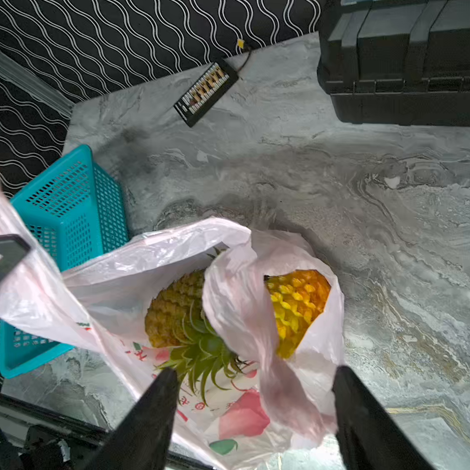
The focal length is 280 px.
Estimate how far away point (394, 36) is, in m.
0.305
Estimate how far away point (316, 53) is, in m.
0.542
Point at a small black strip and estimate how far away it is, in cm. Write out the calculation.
Position in the image: (206, 92)
Edges: (181, 118), (229, 66)
Size in pixels = √((229 − 181)² + (118 − 66)²) = 71 px
Physical size ≈ 14.8 cm
Distance from the camera = focal length × physical size ÷ size in pixels = 280 × 14.8 ÷ 71 = 58.4 cm
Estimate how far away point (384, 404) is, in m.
0.357
